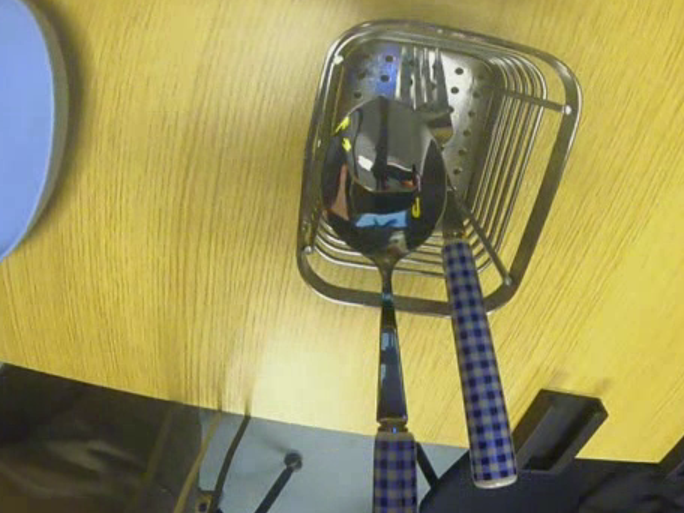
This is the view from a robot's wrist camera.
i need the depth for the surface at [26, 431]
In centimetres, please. approx. 39.0 cm
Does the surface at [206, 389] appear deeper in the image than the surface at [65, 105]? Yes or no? yes
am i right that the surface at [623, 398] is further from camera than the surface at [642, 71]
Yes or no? yes
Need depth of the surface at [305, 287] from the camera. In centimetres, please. approx. 27.8 cm
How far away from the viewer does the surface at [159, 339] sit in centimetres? approx. 29.5 cm
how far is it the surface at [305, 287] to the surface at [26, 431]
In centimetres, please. approx. 35.9 cm
